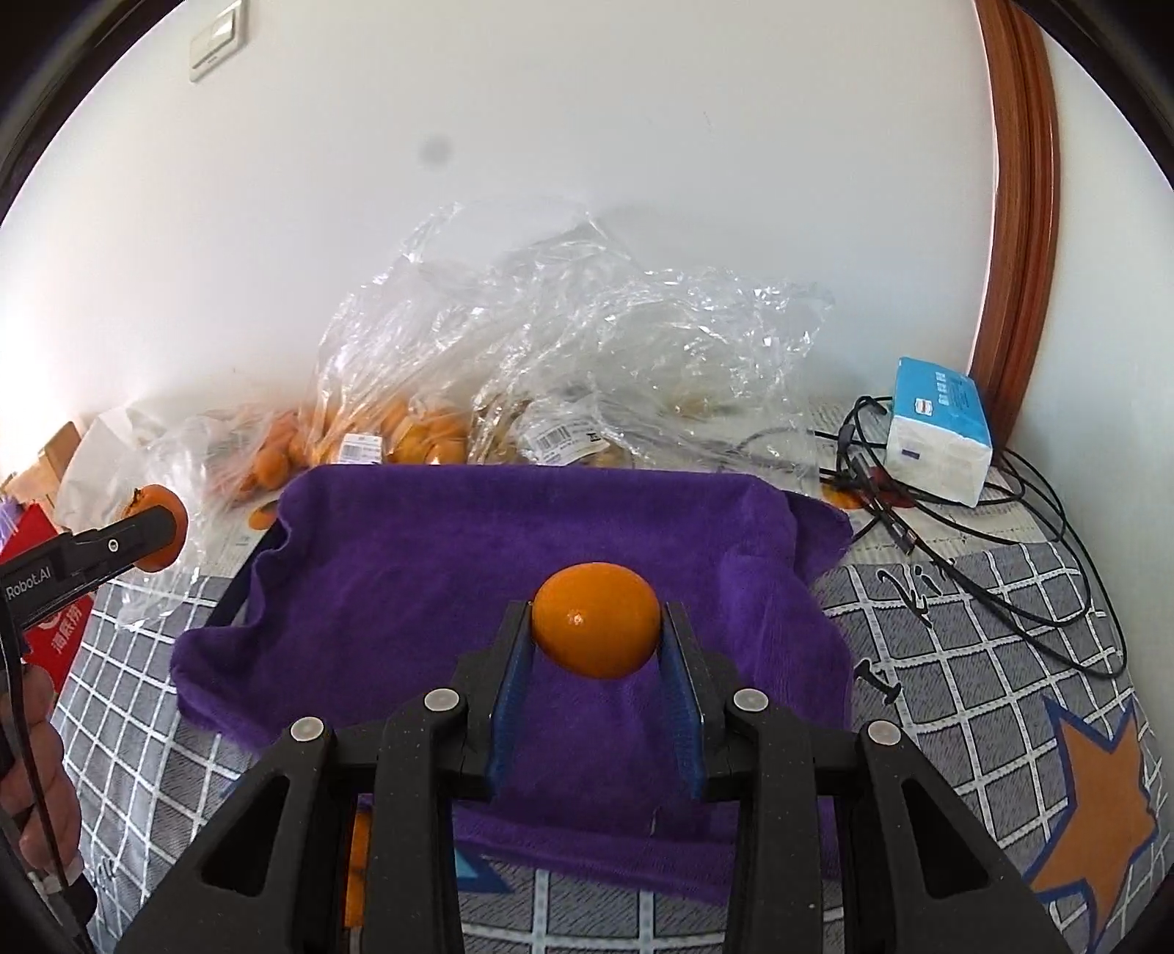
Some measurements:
### If a box is put right beside the small smooth orange fruit at column 596, row 618 on its right-hand side in the picture, is it horizontally closer to the blue-and-white tissue pack than the small smooth orange fruit at column 596, row 618 is?
yes

### Suppose a person claims the small smooth orange fruit at column 596, row 618 is closer to the lens than the blue-and-white tissue pack. Is that person wrong or right?
right

### Which way would a fan aimed from the blue-and-white tissue pack at the small smooth orange fruit at column 596, row 618 push the air, left or right as seen by the camera?
left

### Is the claim 'the blue-and-white tissue pack is nearer the camera than the small smooth orange fruit at column 596, row 618' false?
yes

### With y measured upward from the image's bottom edge, is the y of the small smooth orange fruit at column 596, row 618 greater than the y of the blue-and-white tissue pack?
no

